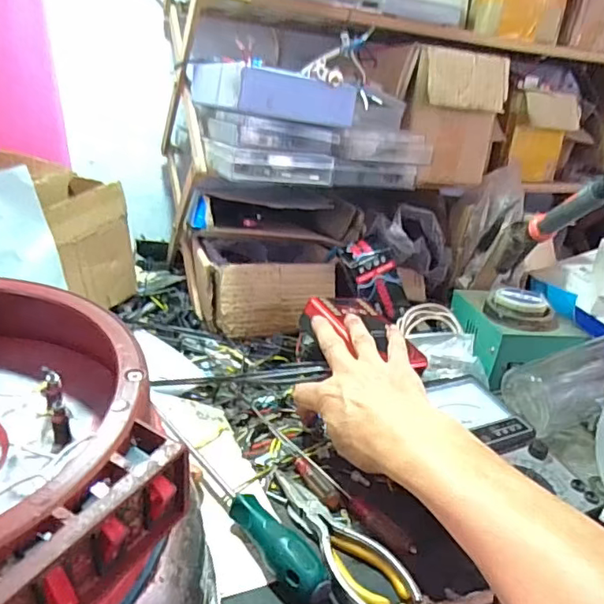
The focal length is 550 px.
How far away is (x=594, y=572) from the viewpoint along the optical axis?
253 millimetres

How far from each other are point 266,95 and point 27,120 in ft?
1.428

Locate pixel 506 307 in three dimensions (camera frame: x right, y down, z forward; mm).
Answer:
(224, 6, 599)

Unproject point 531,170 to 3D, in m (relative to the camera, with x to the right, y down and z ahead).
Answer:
(0.344, -0.196, 0.816)

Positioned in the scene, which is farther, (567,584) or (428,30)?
(428,30)

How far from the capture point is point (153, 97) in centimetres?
84.5

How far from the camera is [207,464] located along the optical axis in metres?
0.462

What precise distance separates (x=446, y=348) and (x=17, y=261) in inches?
17.58

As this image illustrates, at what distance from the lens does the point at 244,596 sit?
0.365 meters

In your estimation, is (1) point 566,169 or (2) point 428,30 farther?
(1) point 566,169

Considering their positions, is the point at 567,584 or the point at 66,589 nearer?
the point at 66,589

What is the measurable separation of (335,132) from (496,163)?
340 mm

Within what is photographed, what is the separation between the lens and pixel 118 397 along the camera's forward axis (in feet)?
0.809

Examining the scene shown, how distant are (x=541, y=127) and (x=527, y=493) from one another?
62.2 centimetres

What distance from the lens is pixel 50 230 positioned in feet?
1.780

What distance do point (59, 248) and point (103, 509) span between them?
0.428 meters

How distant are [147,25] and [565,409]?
0.757 m

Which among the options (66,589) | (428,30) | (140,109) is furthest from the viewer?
(140,109)

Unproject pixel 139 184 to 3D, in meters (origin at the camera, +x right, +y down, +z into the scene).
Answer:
(-0.259, -0.188, 0.872)

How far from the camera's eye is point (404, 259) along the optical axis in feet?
2.416

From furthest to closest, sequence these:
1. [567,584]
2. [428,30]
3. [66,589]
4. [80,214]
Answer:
[428,30]
[80,214]
[567,584]
[66,589]

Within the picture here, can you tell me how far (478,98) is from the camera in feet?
2.153

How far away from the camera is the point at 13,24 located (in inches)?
28.57
